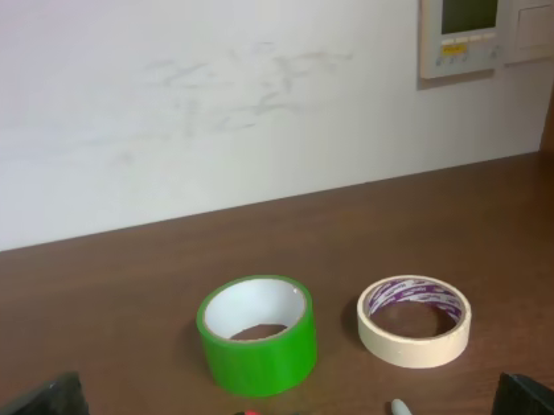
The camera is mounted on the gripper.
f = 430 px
Robot, how far are your fingertips from the green tape roll seen at [259, 360]? Reply in plain English. -> Estimated at 215mm.
In this picture, the cream tape roll seen at [411, 340] is left of the gripper or right? Reply in plain English. -> Right for the cream tape roll seen at [411, 340].
Tool tip moves 100mm along its heading. Still short of the cream tape roll seen at [411, 340] afterwards? (yes/no) -> Yes
